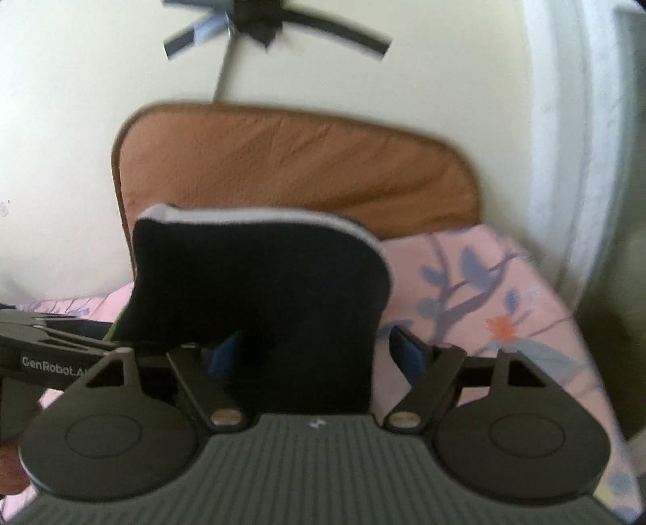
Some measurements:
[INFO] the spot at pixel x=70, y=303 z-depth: 40 cm
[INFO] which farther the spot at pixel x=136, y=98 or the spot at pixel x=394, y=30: The spot at pixel x=136, y=98
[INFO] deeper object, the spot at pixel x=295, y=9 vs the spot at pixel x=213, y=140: The spot at pixel x=213, y=140
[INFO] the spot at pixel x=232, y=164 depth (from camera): 27 cm
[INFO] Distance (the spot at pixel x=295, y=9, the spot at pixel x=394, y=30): 9 cm
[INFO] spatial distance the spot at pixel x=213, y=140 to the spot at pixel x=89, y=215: 23 cm
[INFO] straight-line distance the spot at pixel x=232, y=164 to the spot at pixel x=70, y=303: 40 cm
